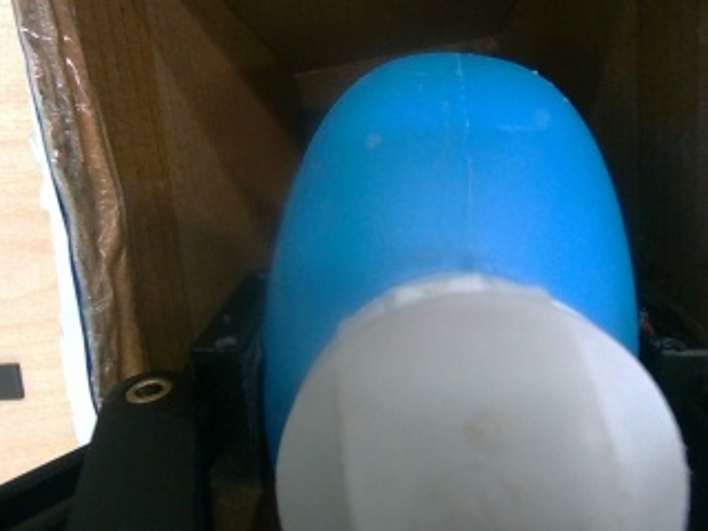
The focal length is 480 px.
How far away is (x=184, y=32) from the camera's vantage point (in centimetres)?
11.0

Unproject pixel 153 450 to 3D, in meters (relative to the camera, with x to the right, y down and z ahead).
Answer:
(-0.026, 0.024, 0.063)

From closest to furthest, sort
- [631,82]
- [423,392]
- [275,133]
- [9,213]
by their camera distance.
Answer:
[423,392], [631,82], [275,133], [9,213]

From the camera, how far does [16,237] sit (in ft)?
0.90

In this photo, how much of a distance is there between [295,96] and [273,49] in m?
0.03

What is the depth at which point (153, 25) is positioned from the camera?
0.10 meters

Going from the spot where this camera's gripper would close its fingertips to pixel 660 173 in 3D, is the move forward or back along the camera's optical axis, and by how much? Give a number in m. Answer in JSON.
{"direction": "back", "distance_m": 0.041}

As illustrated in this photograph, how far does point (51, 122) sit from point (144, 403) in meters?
0.04

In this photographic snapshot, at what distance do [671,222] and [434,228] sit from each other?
37 mm

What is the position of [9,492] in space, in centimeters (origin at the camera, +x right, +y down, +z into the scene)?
(-4.8, 3.2, 7.0)

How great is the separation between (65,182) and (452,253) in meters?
0.06

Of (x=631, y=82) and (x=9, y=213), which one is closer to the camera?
(x=631, y=82)

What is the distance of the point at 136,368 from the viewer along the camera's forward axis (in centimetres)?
7.0

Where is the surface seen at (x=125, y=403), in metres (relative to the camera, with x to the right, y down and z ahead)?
(-0.032, 0.020, 0.070)

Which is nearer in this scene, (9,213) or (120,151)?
(120,151)

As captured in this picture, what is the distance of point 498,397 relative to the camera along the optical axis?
0.06 m

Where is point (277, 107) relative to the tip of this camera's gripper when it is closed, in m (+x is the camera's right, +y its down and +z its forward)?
(-0.044, -0.066, 0.067)

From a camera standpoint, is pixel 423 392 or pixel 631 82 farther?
pixel 631 82

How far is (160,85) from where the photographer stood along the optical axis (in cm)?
9.6

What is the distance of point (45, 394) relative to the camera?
0.28 m

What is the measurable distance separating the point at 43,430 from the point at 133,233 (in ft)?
0.88

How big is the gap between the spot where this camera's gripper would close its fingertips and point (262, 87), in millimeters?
97

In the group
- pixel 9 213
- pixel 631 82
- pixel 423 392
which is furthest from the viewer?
pixel 9 213

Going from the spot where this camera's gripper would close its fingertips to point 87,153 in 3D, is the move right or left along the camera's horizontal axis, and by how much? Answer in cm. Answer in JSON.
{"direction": "left", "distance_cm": 5.5}

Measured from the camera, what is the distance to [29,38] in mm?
69

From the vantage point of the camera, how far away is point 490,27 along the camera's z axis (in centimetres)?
19.7
